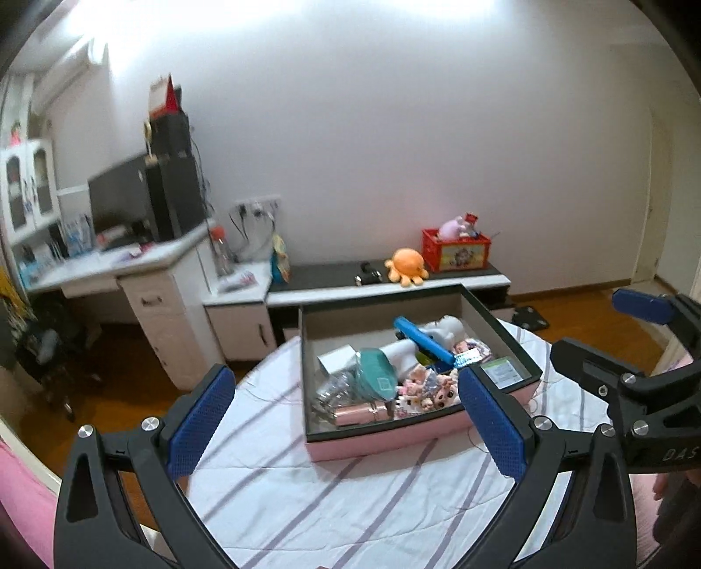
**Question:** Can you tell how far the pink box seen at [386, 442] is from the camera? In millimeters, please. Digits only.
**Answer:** 241

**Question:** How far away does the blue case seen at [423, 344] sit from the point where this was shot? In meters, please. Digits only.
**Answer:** 0.321

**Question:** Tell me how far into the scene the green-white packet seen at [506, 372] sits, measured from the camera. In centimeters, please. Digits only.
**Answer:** 28.2

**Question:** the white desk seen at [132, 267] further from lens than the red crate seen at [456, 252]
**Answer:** No.

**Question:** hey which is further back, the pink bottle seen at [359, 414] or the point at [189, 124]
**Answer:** point at [189, 124]

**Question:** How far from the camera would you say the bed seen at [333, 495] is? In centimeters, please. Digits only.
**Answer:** 20.8

